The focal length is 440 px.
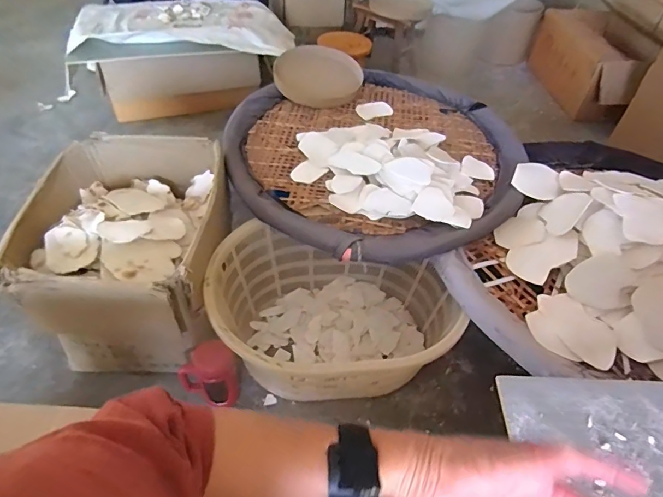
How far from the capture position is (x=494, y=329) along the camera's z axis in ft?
2.774

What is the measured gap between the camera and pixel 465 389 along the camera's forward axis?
1072 millimetres

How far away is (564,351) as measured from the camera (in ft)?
2.752

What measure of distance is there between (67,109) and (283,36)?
1025mm

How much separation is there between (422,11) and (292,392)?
190.7cm

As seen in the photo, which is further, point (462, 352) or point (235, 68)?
point (235, 68)

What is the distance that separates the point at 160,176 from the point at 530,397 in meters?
1.145

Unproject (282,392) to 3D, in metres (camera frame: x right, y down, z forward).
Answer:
(-0.115, 0.335, 1.012)

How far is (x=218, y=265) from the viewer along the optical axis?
99.9 cm

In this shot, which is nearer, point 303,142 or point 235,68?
point 303,142

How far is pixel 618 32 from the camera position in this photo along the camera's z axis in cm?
194.2

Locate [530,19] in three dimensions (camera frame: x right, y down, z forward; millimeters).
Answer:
(971, -1118, 2132)

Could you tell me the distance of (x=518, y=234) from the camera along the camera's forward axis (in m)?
1.039

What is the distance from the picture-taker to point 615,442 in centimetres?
48.1

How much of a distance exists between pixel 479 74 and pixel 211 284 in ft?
5.639

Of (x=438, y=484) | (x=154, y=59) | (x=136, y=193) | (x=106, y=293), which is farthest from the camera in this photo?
(x=154, y=59)

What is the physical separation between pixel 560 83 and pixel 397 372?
5.293 ft

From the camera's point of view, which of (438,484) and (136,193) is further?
(136,193)

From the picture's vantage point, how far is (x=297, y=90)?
1.422 m

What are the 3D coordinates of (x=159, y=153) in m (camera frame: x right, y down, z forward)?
(-0.504, -0.278, 1.279)

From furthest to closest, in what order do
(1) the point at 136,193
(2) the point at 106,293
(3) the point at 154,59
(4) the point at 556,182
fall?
1. (3) the point at 154,59
2. (1) the point at 136,193
3. (4) the point at 556,182
4. (2) the point at 106,293

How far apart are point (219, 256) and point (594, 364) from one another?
0.803 meters

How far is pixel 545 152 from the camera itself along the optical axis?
4.270ft
